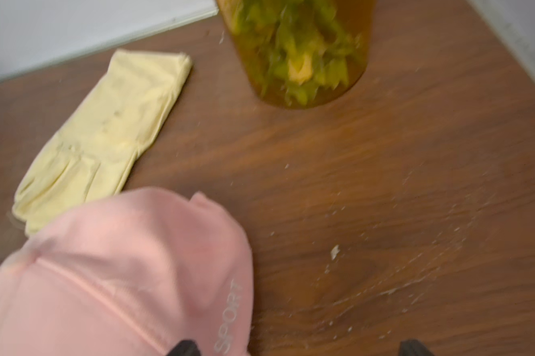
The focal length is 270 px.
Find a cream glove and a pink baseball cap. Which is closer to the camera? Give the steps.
Cream glove: at (79, 170), depth ~ 29.7 cm
Pink baseball cap: at (130, 278), depth ~ 14.4 cm
Comparison: 14.4 < 29.7
Answer: pink baseball cap
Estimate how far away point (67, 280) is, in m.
0.131
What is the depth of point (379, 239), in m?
0.220
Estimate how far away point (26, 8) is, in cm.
38.2
